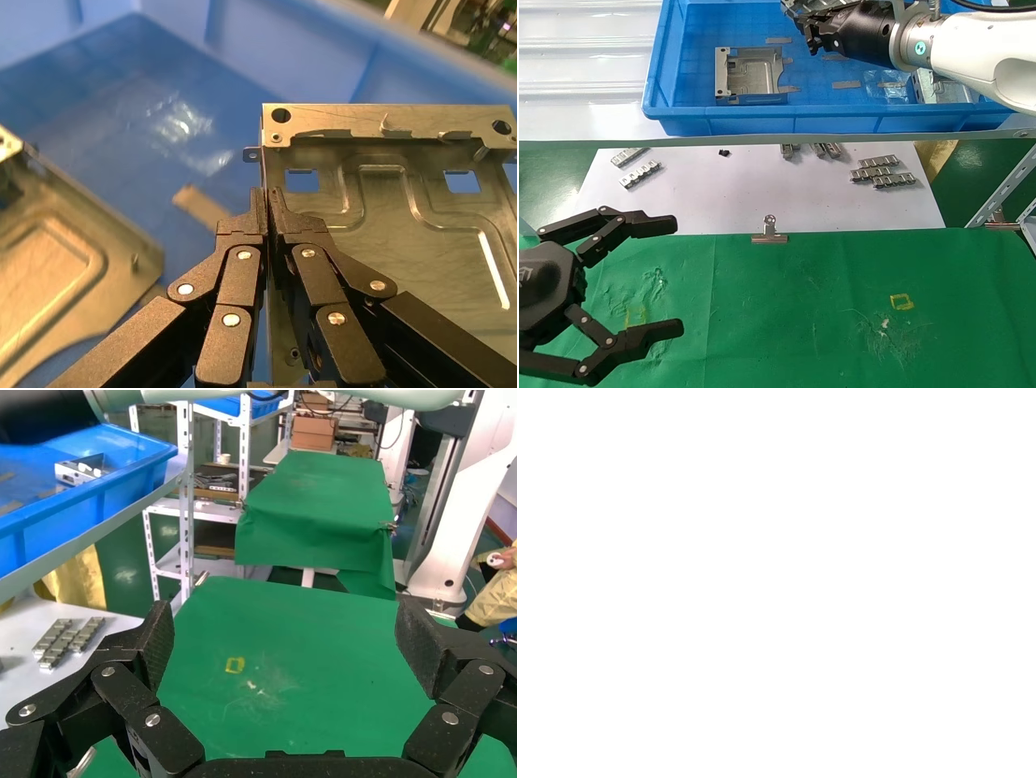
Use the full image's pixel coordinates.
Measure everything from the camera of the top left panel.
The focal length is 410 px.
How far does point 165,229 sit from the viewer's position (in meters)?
0.256

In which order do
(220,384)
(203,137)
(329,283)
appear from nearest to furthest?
1. (220,384)
2. (329,283)
3. (203,137)

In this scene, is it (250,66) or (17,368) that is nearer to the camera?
(17,368)

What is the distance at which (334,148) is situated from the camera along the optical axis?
0.192 metres

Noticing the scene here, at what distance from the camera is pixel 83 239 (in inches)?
9.36

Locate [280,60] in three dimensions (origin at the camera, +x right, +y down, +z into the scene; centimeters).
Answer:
(1.7, -11.0, 33.8)

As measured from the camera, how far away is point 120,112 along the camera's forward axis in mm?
311

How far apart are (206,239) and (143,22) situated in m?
0.246

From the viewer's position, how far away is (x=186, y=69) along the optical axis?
1.172 feet

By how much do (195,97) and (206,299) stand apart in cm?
26.4

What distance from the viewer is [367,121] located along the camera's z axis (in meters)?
0.192

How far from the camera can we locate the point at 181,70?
0.356 metres

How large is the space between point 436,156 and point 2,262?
0.232 m

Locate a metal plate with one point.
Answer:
(428, 249)

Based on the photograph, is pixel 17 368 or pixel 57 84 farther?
pixel 57 84

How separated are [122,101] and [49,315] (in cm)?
17.8

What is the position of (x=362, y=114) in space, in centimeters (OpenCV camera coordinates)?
(4.8, -3.7, 19.3)

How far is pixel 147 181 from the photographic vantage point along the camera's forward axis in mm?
277
